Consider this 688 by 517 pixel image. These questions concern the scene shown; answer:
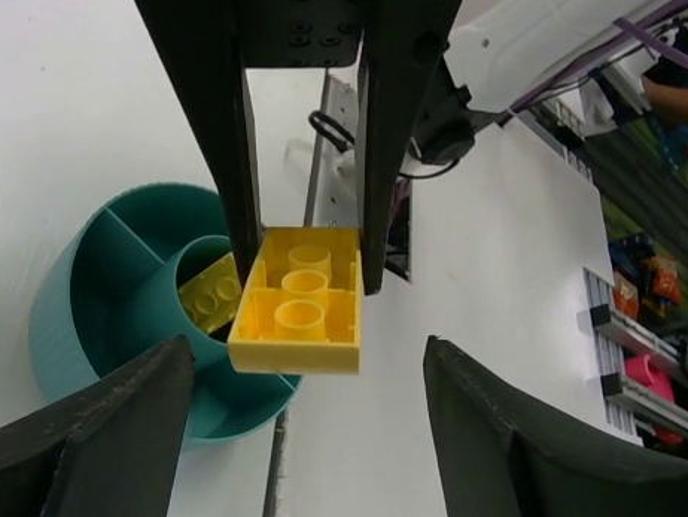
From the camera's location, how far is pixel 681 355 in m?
0.971

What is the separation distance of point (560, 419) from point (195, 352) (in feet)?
0.769

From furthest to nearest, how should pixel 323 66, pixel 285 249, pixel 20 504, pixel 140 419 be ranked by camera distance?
pixel 323 66, pixel 285 249, pixel 140 419, pixel 20 504

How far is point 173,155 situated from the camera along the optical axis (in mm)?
460

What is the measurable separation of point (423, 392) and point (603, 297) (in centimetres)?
49.7

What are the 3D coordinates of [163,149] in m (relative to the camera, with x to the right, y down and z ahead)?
(-0.141, -0.085, 0.456)

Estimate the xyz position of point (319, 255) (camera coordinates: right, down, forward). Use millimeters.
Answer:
(-8, -1, 179)

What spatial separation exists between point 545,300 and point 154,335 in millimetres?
604

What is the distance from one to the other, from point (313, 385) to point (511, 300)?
34.9cm

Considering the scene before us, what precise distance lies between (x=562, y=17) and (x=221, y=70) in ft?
1.110

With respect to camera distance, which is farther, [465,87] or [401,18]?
[465,87]

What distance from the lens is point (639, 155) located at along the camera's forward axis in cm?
365.6

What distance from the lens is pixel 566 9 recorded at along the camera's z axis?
401 millimetres

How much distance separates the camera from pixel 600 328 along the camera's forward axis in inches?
33.20

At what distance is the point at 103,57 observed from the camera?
0.451 m

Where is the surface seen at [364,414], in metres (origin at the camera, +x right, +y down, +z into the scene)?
(0.017, 0.132, 0.487)

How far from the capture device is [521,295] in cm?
74.3

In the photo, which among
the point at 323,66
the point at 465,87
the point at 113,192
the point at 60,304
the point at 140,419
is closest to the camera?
the point at 140,419

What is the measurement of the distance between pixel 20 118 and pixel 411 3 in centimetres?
34.5

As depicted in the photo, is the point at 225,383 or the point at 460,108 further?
the point at 460,108

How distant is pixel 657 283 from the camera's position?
10.510 feet

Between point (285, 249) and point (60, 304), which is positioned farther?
point (60, 304)

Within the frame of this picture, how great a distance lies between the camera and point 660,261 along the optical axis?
3.262 m
